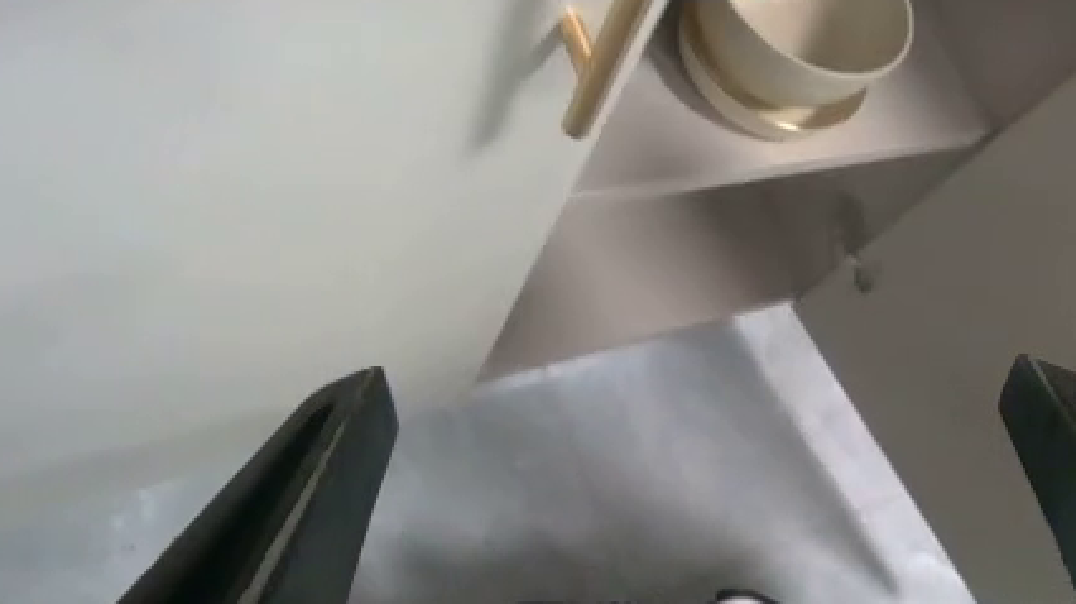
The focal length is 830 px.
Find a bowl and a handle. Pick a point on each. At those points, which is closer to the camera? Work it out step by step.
Bowl: pixel (804, 21), depth: about 56.7 cm
Handle: pixel (597, 54), depth: about 27.5 cm
Compare the depths: 27.5 < 56.7
Closer: handle
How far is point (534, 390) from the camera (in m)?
0.856
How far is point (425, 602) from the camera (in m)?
0.773
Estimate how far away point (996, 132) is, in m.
0.611
